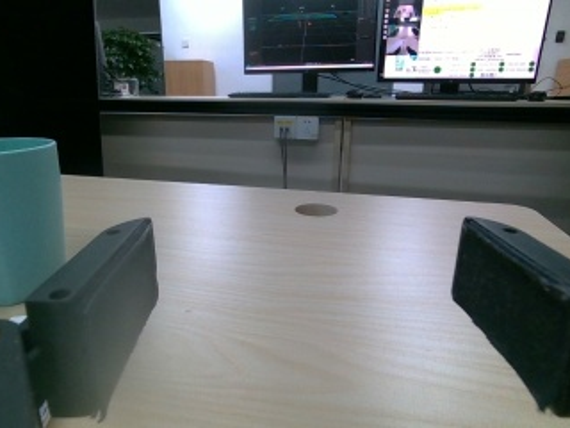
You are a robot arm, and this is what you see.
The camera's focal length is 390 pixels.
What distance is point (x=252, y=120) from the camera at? Approximately 149.2cm.
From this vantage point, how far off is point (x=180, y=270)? Approximately 30.2cm.
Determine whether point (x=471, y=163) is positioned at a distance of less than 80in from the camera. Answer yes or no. Yes.
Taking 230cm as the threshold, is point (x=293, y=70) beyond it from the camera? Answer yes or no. No.
